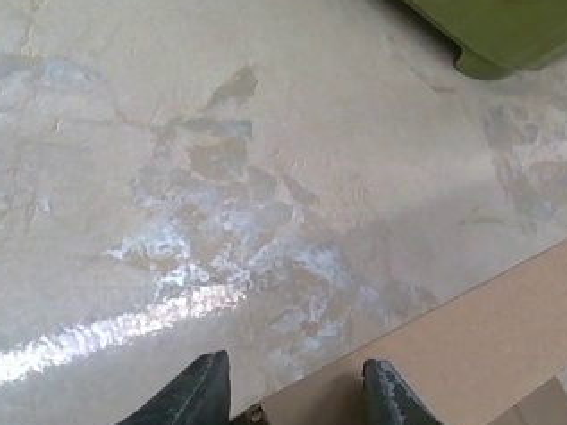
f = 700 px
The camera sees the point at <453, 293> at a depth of 34.6cm.
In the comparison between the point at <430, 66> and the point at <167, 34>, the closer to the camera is the point at <167, 34>.
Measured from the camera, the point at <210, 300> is 28.2cm away.
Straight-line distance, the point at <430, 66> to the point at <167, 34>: 15.6cm.
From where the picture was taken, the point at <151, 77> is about 30.7cm away.
